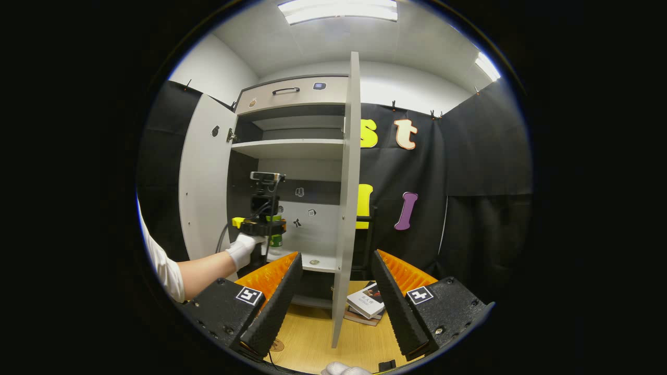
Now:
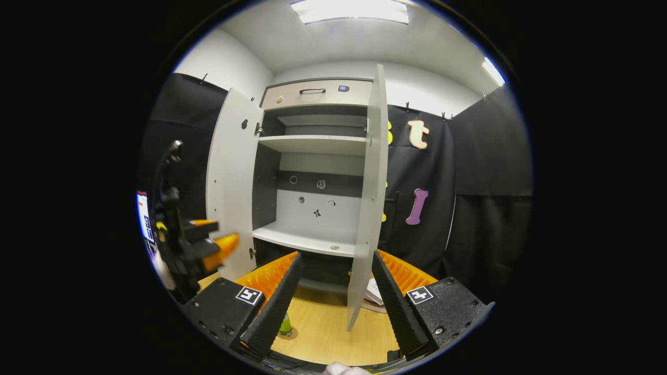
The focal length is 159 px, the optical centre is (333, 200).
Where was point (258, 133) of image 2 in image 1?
[231, 140]
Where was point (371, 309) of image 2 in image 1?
[359, 321]
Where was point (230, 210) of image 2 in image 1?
[204, 223]
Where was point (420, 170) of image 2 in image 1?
[408, 172]
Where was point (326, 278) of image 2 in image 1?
[312, 293]
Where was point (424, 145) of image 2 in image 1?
[412, 145]
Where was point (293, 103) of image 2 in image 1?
[266, 105]
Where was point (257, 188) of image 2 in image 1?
[232, 198]
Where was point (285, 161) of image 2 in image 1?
[263, 169]
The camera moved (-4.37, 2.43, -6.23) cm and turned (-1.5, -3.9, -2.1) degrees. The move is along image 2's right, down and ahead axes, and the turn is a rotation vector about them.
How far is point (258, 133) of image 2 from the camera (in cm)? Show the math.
Same point in image 1: (231, 140)
Lens distortion: too large to triangulate
Estimated depth: about 55.7 cm
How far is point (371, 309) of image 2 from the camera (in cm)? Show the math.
Same point in image 1: (359, 321)
Lens distortion: too large to triangulate
Estimated depth: about 52.7 cm
